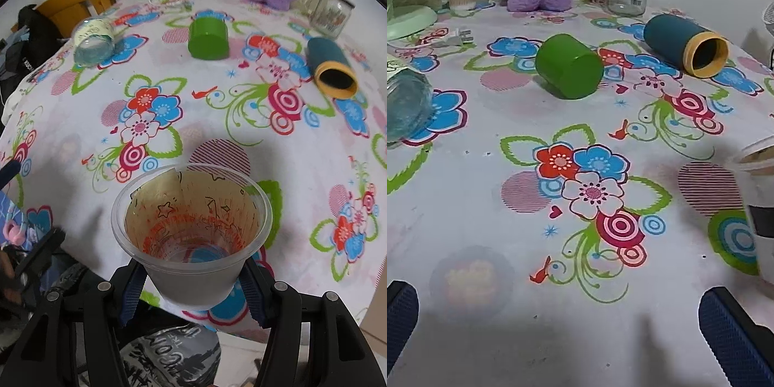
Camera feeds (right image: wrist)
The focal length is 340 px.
Jaw opening for the green cup near (569,66)?
a) 0.026m
b) 0.016m
c) 0.069m
d) 0.042m
Answer: c) 0.069m
What's the length of the vector from the green cup near (569,66) to the tablecloth near (470,215)?
a) 0.160m
b) 0.306m
Answer: a) 0.160m
From the camera, how far is the tablecloth near (470,215)?
a) 1.330m
b) 0.716m
c) 0.385m
d) 0.207m
Answer: d) 0.207m
